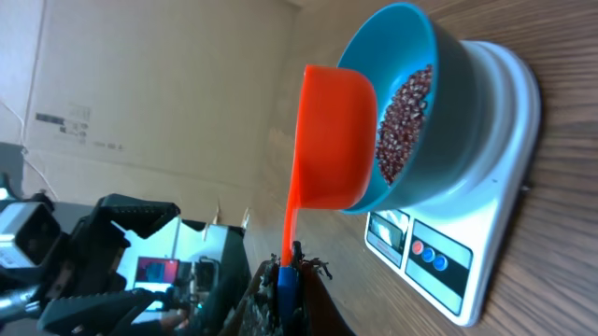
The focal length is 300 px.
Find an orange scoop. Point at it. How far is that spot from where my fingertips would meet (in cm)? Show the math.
Where the fingertips would meet: pixel (295, 277), depth ~ 9.5 cm
Orange scoop: pixel (334, 136), depth ~ 11.3 cm
Ahead = object depth - fingertip depth = 11.3 - 9.5 = 1.8 cm
Right of the fingertips ~ 1.4 cm
Down from the fingertips ~ -4.6 cm
Straight-line distance = sqrt(ahead**2 + right**2 + down**2) = sqrt(1.8**2 + 1.4**2 + (-4.6)**2) = 5.1 cm
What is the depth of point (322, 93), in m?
0.116
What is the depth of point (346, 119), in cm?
11.4
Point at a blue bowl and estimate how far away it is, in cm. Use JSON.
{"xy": [399, 43], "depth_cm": 27.0}
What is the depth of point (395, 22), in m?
0.248
